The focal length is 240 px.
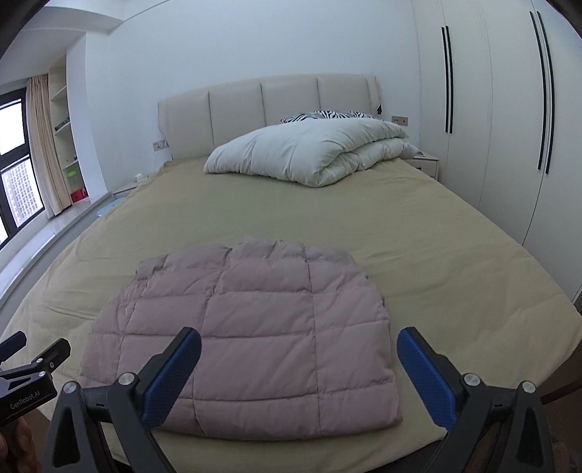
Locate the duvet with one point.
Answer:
(313, 153)

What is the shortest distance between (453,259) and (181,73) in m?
2.41

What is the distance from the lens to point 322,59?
1662mm

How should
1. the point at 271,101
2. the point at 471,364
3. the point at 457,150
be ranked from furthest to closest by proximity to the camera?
1. the point at 271,101
2. the point at 457,150
3. the point at 471,364

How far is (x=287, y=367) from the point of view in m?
0.24

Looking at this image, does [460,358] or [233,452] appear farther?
[460,358]

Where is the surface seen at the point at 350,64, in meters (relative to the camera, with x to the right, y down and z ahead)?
(0.503, -1.535, 1.668)

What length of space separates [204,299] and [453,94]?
6.762 feet

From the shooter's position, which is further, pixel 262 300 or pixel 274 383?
pixel 262 300

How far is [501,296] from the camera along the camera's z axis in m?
0.34

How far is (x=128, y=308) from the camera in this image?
315mm

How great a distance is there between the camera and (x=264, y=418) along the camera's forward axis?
20.0cm

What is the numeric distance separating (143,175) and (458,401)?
2395 millimetres

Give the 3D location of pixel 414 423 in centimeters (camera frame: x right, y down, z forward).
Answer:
(15.2, 22.5, 19.7)

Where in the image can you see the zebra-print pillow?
[328,116]

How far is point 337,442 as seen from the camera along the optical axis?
0.654ft

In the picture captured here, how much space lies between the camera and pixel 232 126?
182.2cm

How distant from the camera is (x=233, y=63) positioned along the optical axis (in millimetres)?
1671

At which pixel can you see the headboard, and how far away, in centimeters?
(266, 106), 176.1 centimeters

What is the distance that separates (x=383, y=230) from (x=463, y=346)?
1.241 feet
